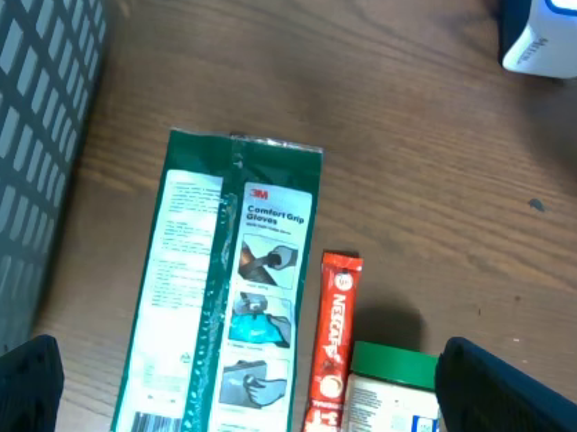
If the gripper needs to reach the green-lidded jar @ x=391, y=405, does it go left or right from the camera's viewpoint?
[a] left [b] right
[b]
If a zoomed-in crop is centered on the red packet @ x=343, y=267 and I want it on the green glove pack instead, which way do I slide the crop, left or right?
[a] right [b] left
[b]
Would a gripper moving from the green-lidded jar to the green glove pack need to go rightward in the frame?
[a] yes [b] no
[b]
